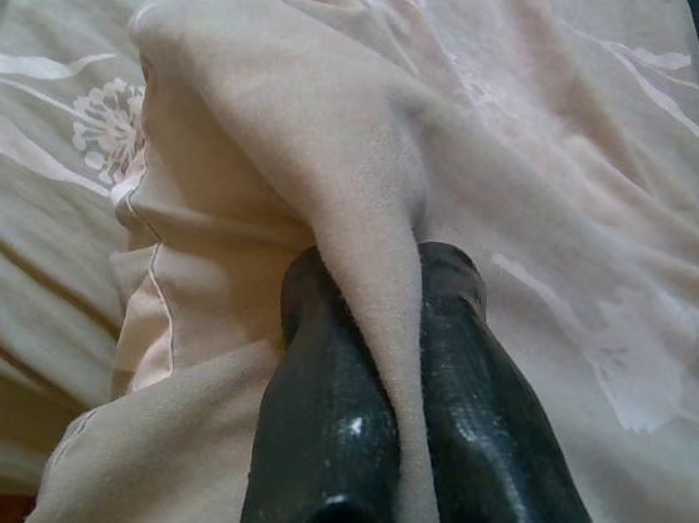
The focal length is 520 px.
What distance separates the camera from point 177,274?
12.3cm

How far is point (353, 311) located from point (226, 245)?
2.41 inches

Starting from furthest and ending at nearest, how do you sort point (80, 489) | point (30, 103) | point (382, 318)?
1. point (30, 103)
2. point (80, 489)
3. point (382, 318)

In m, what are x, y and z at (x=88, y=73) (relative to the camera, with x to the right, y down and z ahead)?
(-0.136, -0.098, 0.257)

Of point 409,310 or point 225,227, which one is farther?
point 225,227

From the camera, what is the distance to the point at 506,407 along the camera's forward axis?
59 millimetres

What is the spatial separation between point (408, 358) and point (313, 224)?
0.079 feet

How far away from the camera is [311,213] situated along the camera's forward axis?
0.073m

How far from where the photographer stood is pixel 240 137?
85 mm

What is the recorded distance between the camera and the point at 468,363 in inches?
2.41

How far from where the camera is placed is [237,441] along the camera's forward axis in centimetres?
9.4

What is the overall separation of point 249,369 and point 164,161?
0.066m

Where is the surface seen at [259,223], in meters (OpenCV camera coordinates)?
(-0.020, -0.008, 0.110)

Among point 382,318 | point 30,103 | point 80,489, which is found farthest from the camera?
point 30,103

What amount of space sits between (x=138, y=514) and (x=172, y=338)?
40 mm

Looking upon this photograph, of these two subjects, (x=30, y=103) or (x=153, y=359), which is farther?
(x=30, y=103)

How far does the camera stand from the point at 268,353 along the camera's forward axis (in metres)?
0.100

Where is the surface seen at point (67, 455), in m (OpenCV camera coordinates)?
(-0.051, 0.035, 0.091)

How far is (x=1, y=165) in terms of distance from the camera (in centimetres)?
22.9

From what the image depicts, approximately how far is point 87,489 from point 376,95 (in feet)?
0.277

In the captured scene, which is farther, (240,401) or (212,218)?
(212,218)

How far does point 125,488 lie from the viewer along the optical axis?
8.8cm
